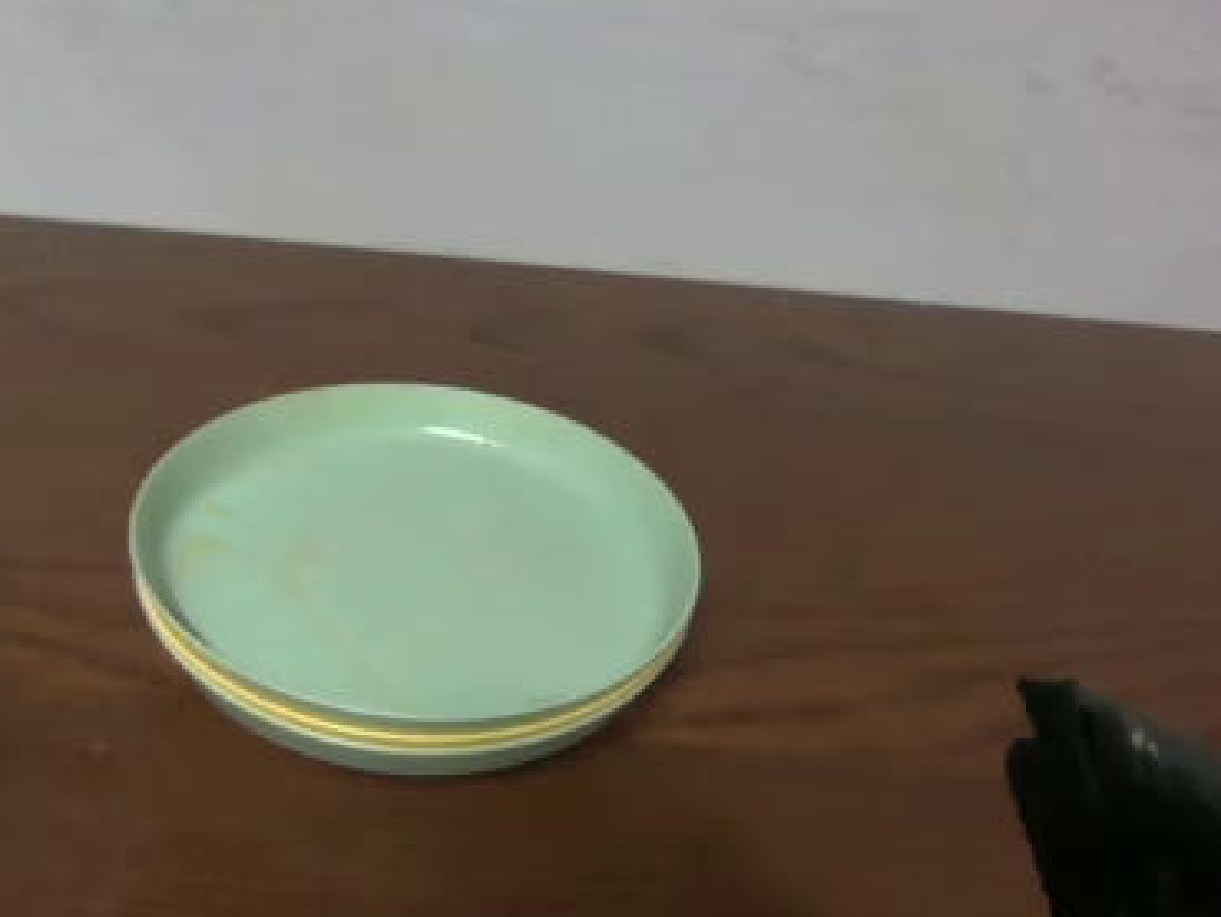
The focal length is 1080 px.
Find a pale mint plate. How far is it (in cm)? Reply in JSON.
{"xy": [415, 554], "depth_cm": 37.3}
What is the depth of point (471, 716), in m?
0.313
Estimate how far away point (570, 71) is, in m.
0.556
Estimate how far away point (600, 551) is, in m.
0.379
